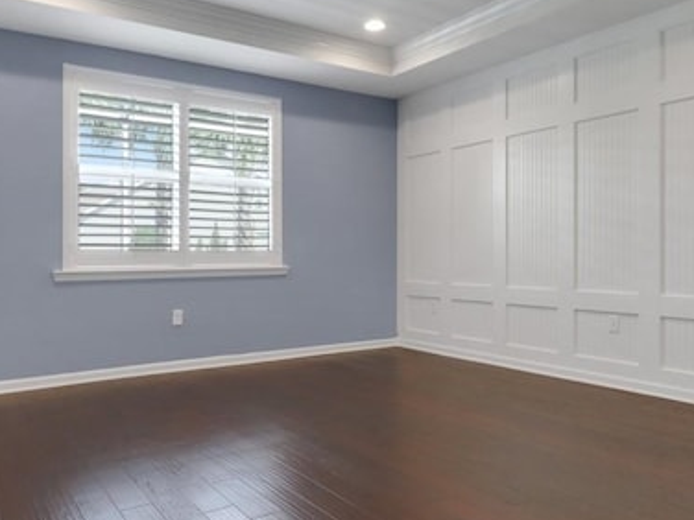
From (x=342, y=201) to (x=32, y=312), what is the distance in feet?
9.36

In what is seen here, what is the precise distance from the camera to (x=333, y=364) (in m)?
4.82

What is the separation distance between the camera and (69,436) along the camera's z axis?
2.83 meters

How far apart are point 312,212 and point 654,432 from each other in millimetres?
3245

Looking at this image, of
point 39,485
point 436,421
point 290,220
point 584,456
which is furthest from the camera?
point 290,220

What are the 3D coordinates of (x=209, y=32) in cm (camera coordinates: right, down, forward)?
(-98, -161, 405)

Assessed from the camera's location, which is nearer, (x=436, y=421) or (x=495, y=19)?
(x=436, y=421)

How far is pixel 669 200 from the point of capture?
12.6 ft

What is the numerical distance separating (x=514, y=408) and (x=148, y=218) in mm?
2951

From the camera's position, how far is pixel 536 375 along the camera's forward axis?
449cm

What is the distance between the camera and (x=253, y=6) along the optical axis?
13.4ft

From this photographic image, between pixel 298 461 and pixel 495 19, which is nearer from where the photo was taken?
pixel 298 461

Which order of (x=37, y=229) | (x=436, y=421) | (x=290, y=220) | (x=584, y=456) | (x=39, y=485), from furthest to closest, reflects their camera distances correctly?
(x=290, y=220)
(x=37, y=229)
(x=436, y=421)
(x=584, y=456)
(x=39, y=485)

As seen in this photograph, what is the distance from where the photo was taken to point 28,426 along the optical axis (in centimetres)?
296

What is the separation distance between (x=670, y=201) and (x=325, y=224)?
2761 millimetres

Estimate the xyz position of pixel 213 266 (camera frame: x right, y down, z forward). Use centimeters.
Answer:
(-112, 5, 469)

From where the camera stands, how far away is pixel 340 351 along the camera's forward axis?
5.41m

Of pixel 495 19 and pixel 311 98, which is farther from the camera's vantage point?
pixel 311 98

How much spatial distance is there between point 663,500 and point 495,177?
319 centimetres

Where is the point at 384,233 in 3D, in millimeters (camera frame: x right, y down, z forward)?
(368, -267, 5841)

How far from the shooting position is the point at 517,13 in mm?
4071

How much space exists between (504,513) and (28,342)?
3.31 meters

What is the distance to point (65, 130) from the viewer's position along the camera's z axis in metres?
4.01
